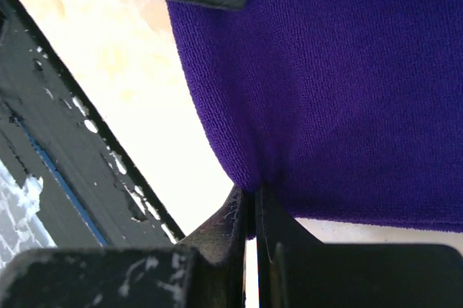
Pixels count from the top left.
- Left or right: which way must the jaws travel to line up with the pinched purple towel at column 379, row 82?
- Right, that's it.
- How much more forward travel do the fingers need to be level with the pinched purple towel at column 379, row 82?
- Still 0.011 m.
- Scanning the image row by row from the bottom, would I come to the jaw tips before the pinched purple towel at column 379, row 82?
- Yes.
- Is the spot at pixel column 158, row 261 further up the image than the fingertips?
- No.
